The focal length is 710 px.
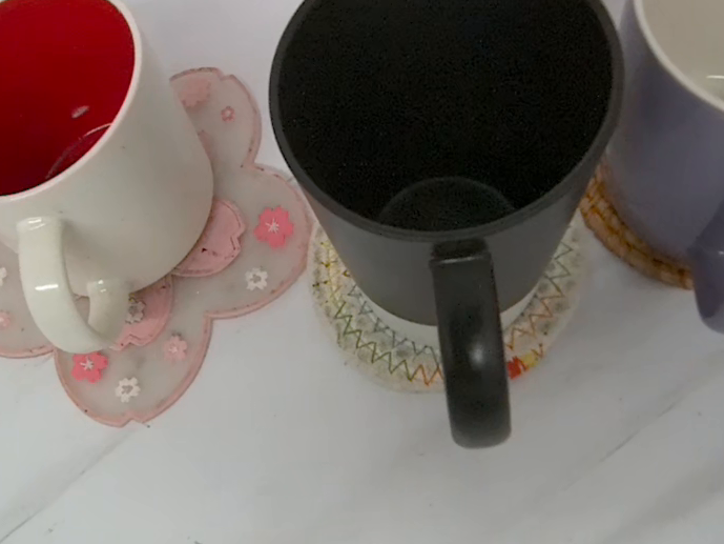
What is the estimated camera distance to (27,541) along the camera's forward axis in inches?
10.03

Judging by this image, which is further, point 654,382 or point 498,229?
point 654,382

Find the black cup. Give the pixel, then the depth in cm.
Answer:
[437,125], 25.1 cm

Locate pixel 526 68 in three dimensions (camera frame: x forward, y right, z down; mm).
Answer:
(218, 49, -58)

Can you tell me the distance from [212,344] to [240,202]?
6.0cm

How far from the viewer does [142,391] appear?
10.71 inches

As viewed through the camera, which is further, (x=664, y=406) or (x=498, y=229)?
(x=664, y=406)

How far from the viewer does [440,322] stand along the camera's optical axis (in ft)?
0.561

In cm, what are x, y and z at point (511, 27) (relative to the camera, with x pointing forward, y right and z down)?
(21.1, 4.3, -6.7)

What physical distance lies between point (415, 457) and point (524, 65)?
5.02 inches

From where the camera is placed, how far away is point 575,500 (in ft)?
0.778

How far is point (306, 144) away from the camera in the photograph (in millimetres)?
200

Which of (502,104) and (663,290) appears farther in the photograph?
(663,290)

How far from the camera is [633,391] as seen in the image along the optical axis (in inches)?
9.81

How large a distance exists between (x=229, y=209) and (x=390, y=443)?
0.380ft

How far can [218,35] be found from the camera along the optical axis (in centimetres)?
34.1

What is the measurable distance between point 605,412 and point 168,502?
0.520ft

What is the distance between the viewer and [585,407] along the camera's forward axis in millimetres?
249
